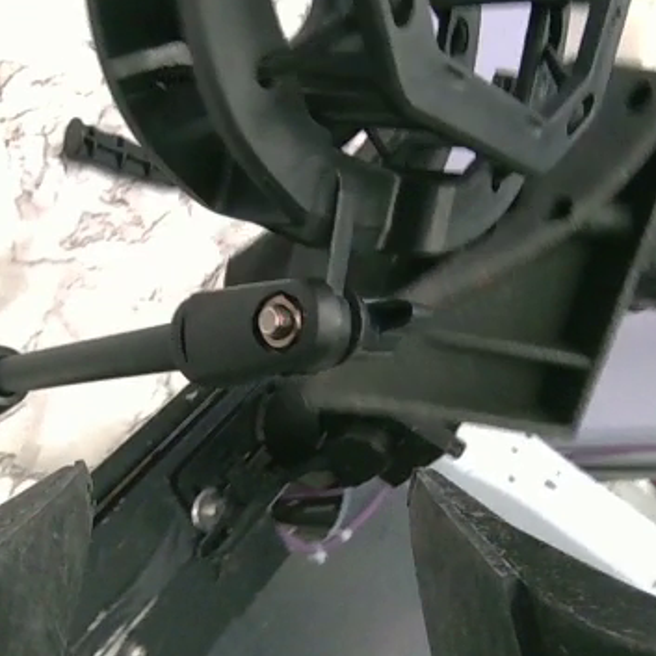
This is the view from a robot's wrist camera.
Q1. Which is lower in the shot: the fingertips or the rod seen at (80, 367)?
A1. the fingertips

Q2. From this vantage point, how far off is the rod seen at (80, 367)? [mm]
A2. 188 mm

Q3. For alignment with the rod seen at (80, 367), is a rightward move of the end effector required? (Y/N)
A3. N

